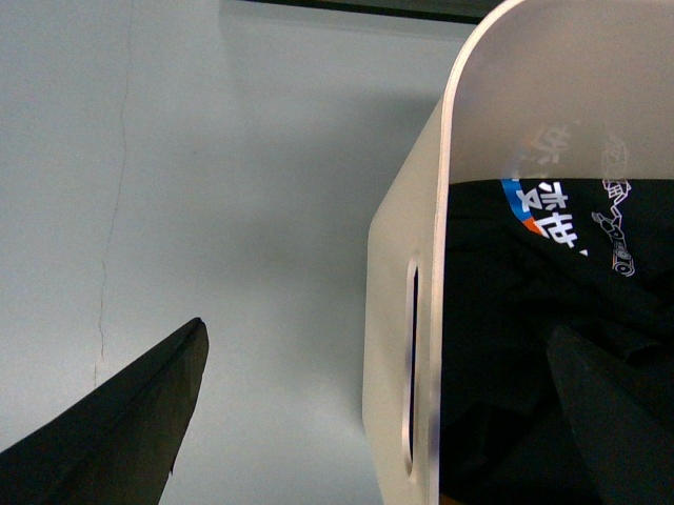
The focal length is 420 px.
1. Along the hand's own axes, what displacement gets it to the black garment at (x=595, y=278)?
Right: 17.8 cm, down: 9.7 cm, forward: 17.6 cm
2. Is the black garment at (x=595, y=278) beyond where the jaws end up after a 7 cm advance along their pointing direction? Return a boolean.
True
